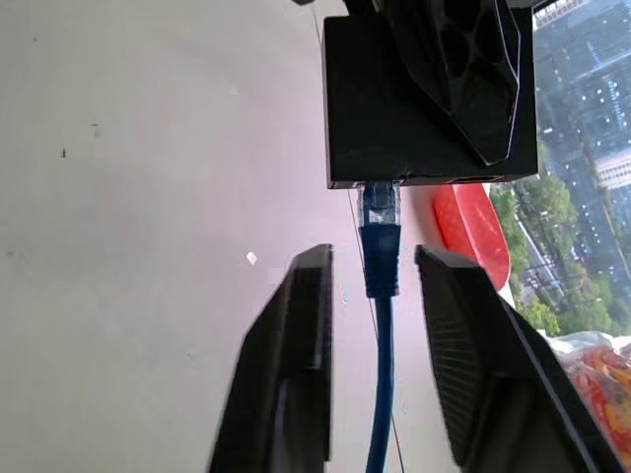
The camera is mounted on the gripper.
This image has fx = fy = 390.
Operator: please estimate depth for the box at (395, 108)
In cm, please. Round it.
Robot: 9 cm
Operator: I'm trying to tell which is farther from the camera, the spot at (225, 219) or the spot at (364, 170).
Robot: The spot at (225, 219)
Operator: Tell me: the spot at (86, 337) or the spot at (474, 169), which is nearer the camera?
Robot: The spot at (474, 169)
Operator: What's the camera depth reading for the spot at (455, 199) in cm? Round it.
Robot: 45 cm
Operator: The spot at (474, 169) and the spot at (364, 170): distance in cm? Round it.
Robot: 3 cm
Operator: Along the viewing direction, how far away is the spot at (308, 255) in cm? Round it.
Robot: 9 cm
Operator: From where this photo was taken, how far away is the spot at (385, 390) in cm? Round it.
Robot: 10 cm
Operator: Could you work out the distance between the box at (395, 108) and the spot at (308, 255) in cm? Round it.
Robot: 4 cm
